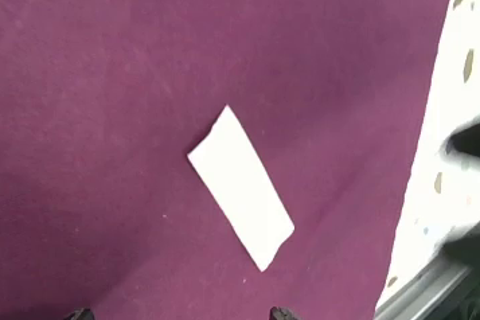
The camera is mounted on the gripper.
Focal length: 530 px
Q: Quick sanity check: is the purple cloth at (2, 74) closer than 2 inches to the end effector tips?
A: No.
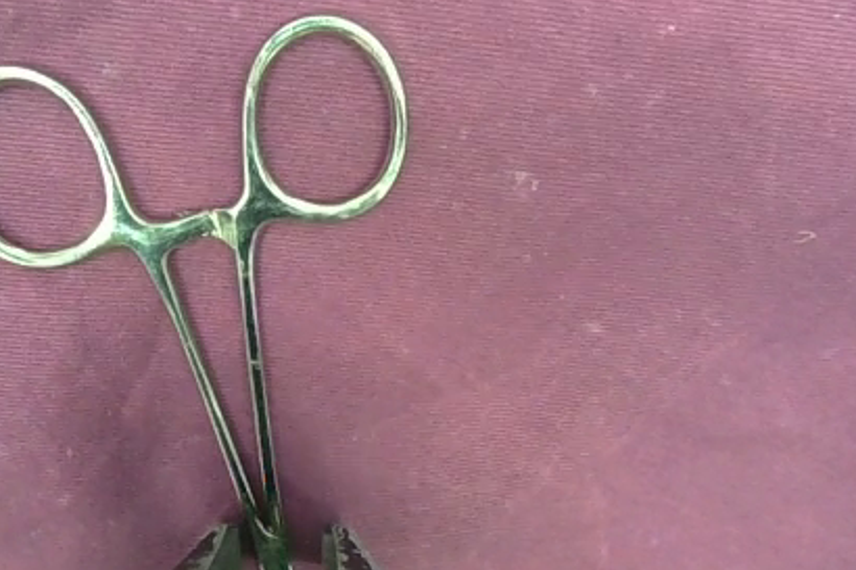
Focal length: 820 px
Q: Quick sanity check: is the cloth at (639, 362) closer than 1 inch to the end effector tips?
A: No.
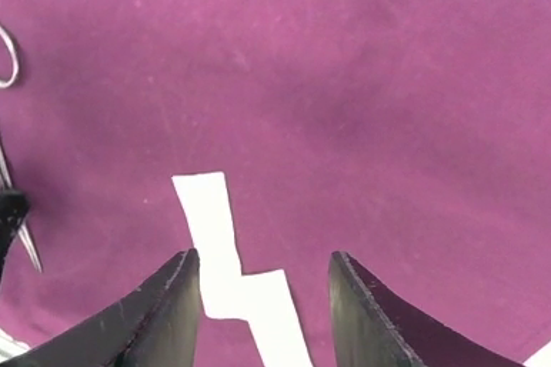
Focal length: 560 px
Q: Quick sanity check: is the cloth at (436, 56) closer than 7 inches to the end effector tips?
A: Yes.
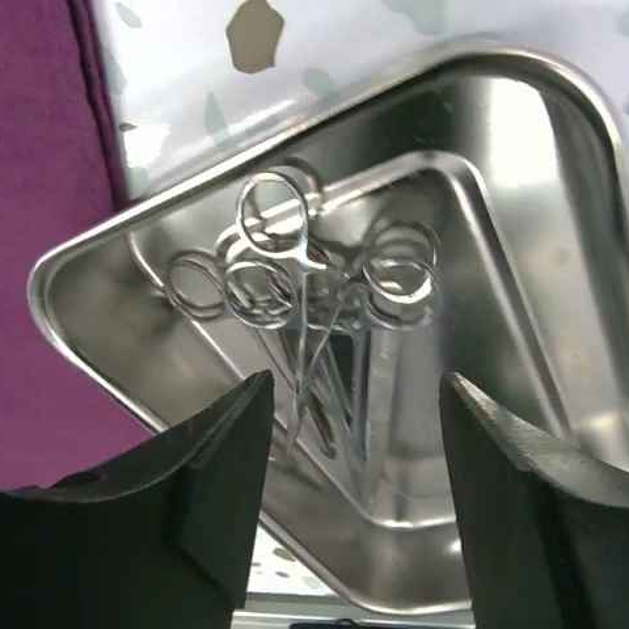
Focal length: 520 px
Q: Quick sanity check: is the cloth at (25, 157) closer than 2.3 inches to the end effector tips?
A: No.
